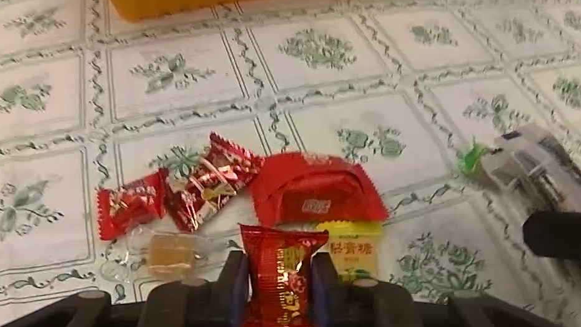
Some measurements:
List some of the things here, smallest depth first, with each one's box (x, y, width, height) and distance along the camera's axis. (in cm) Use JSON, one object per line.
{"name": "red snack package", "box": [97, 168, 71, 73], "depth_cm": 20.9}
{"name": "red snack package", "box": [250, 153, 138, 74], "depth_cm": 20.9}
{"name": "yellow candy packet", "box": [317, 221, 66, 61], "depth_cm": 21.0}
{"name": "red snack package", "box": [166, 133, 96, 100], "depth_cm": 22.9}

